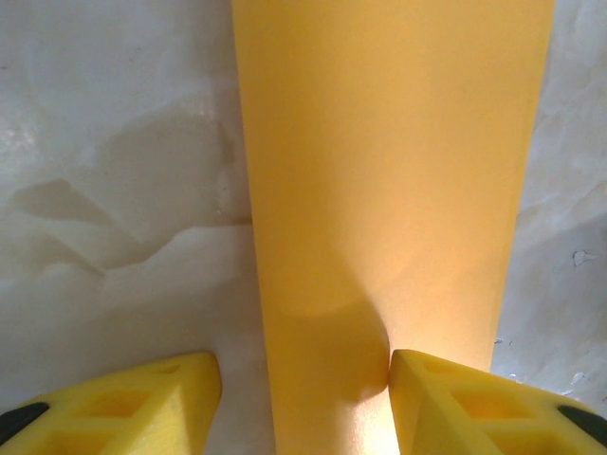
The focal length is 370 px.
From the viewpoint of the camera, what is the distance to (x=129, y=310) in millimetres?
79

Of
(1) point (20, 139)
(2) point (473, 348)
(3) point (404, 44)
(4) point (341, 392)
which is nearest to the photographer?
(1) point (20, 139)

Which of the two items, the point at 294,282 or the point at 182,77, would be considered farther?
the point at 294,282

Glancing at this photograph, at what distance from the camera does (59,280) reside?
0.236 feet

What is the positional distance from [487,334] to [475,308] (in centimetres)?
1.7

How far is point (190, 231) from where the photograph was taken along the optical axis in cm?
7.9

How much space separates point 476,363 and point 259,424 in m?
0.083

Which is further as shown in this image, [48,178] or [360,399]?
[360,399]

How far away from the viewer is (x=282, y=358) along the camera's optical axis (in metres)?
0.098

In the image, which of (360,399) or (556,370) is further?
(556,370)

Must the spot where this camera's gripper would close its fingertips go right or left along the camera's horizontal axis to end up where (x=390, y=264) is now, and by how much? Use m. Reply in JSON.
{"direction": "right", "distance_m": 0.024}

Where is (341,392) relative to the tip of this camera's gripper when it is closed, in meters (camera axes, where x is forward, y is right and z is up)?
(0.011, 0.012, -0.012)

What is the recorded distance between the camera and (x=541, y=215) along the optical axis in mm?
128

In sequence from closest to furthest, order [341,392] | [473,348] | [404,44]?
[404,44], [341,392], [473,348]

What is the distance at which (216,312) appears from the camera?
88mm

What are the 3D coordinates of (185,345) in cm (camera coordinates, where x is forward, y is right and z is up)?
(8.7, -2.6, -2.7)

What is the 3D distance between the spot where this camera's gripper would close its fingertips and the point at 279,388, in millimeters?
14

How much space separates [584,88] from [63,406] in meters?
0.160

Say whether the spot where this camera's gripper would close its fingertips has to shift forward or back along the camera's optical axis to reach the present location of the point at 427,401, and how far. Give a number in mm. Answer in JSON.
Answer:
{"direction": "back", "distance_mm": 26}

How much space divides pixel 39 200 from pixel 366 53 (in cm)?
7.1

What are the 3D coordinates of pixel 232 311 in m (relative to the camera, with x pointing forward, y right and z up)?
(0.090, -0.015, -0.019)

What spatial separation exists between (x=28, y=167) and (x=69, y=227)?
0.041ft

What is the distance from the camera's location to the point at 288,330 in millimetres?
95

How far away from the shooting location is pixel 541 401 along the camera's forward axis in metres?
0.065

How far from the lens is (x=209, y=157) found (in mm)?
76

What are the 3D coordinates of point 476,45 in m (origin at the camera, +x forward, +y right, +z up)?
(0.093, 0.045, 0.047)

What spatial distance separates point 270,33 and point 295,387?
8.7 centimetres
